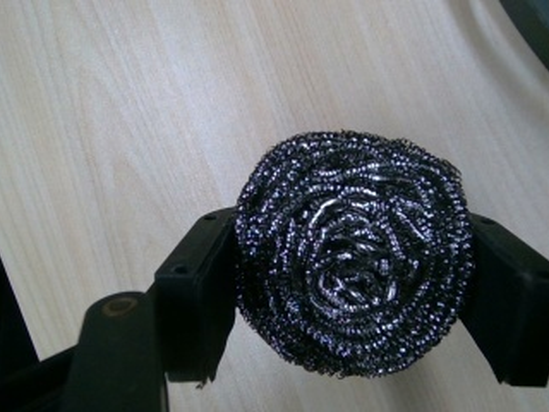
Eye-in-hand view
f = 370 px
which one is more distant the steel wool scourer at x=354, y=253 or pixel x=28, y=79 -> Pixel x=28, y=79.
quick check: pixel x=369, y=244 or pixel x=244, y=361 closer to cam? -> Pixel x=369, y=244.
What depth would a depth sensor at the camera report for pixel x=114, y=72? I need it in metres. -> 0.164 metres.
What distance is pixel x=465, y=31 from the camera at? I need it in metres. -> 0.136 metres.
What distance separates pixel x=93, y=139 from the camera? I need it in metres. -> 0.167 metres.
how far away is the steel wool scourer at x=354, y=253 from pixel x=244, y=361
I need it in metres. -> 0.115 metres.
